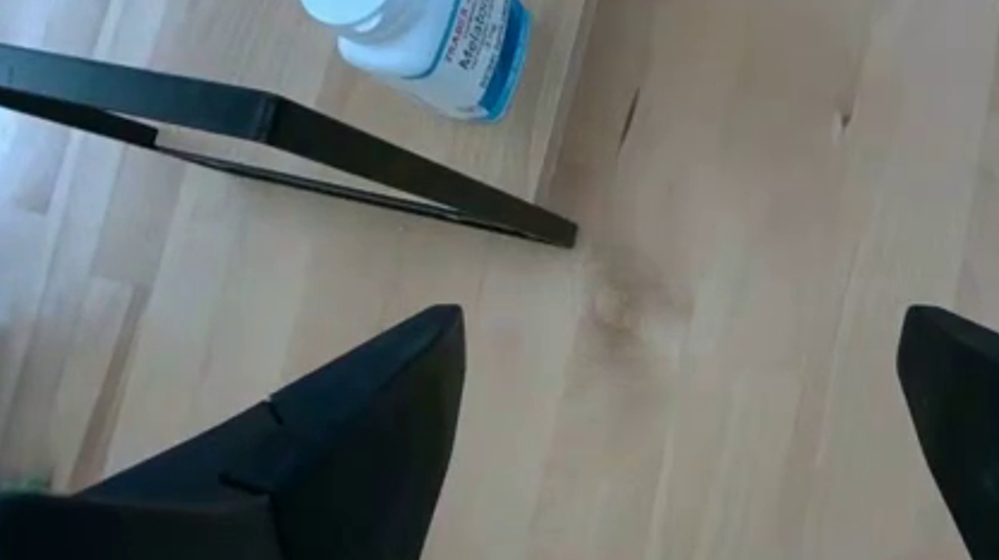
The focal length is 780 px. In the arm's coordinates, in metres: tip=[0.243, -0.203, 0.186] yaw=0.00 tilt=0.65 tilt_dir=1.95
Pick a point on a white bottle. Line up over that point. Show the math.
White bottle: at (422, 15)
Spot straight below the gripper: (778, 393)
Error right in the picture ≈ -0.094 m
Error up in the picture ≈ 0.112 m
Picture right, in the arm's axes = (cos(yaw), sin(yaw)) = (cos(0.00), sin(0.00)) = (1.000, 0.000)
Picture up, in the arm's axes = (-sin(yaw), cos(yaw)) = (0.000, 1.000)
Move = error right × picture right + error up × picture up = -0.094 × (1.000, 0.000) + 0.112 × (0.000, 1.000) = (-0.094, 0.112) m
Target = tip + move = (0.243, -0.203) + (-0.094, 0.112) = (0.149, -0.091) m
Distance to move = √((-0.094)² + 0.112²) = 0.146 m
Lined up to begin with (within 0.02 m)? 0.146 ≥ 0.02, so no
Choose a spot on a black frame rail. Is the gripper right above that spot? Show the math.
Black frame rail: at (87, 94)
Spot straight below the gripper: (778, 393)
Error right in the picture ≈ -0.142 m
Error up in the picture ≈ 0.064 m
Picture right, in the arm's axes = (cos(yaw), sin(yaw)) = (cos(0.00), sin(0.00)) = (1.000, 0.000)
Picture up, in the arm's axes = (-sin(yaw), cos(yaw)) = (0.000, 1.000)
Move = error right × picture right + error up × picture up = -0.142 × (1.000, 0.000) + 0.064 × (0.000, 1.000) = (-0.142, 0.064) m
Target = tip + move = (0.243, -0.203) + (-0.142, 0.064) = (0.101, -0.139) m
Distance to move = √((-0.142)² + 0.064²) = 0.156 m
Lined up (within 0.02 m)? 0.156 ≥ 0.02, so no
